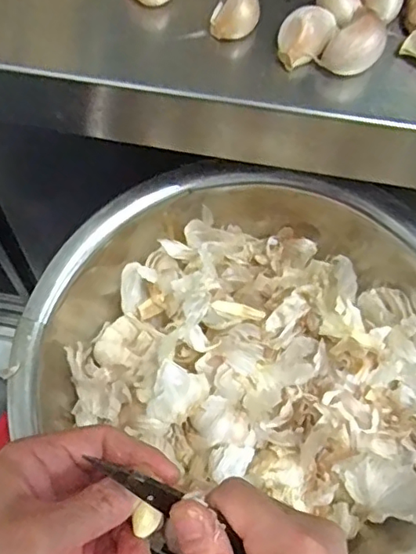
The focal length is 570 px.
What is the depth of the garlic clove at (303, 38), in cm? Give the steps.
Edge pixels: (325, 8), (285, 69)
Real size ≈ 3.7 cm
Size in the image = √((325 − 285)² + (69 − 8)²) = 73 px
Distance from the camera = focal length × real size ÷ size in the image = 570 × 3.7 ÷ 73 = 28.9 cm
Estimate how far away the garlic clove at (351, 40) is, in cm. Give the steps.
Edge pixels: (328, 71), (383, 22)
Real size ≈ 3.7 cm
Size in the image = √((383 − 328)² + (71 − 22)²) = 74 px
Distance from the camera = focal length × real size ÷ size in the image = 570 × 3.7 ÷ 74 = 28.5 cm
